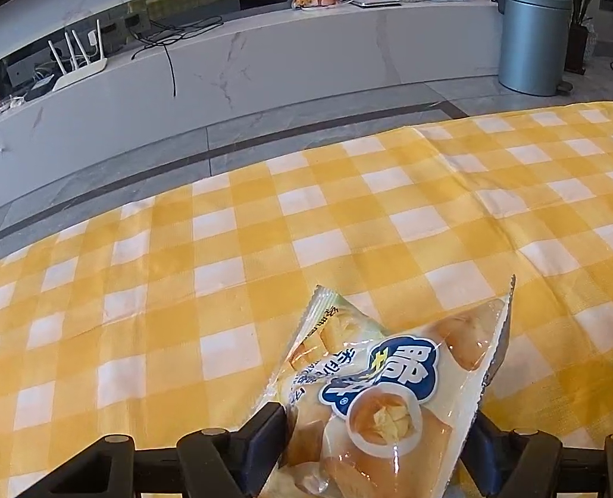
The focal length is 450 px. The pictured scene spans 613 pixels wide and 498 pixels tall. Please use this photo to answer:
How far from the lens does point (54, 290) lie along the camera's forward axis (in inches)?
10.92

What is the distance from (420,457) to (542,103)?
1.54 metres

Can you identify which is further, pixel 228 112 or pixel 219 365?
pixel 228 112

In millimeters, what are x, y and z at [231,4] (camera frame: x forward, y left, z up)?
(1419, 297, 886)

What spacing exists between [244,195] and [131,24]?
1421mm

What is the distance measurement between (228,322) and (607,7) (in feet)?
7.86

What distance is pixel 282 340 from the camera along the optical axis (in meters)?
0.21

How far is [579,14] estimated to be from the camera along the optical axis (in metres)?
1.41

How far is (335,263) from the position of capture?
0.818ft

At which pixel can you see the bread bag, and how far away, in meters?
(388, 397), 0.115 meters

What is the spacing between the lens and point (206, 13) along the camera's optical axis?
4.655 feet

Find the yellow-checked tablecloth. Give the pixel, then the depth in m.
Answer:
(384, 220), 0.272 m

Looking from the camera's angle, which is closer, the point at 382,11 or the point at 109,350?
the point at 109,350

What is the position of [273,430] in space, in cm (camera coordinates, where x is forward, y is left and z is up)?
(12.0, 1.1, -5.1)

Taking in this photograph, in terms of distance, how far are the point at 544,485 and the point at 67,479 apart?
3.68 inches

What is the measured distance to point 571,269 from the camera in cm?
21.8

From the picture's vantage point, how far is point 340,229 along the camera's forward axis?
0.27 metres

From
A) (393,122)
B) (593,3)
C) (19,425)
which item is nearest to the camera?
(19,425)

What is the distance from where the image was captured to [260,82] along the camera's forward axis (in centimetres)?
137.8
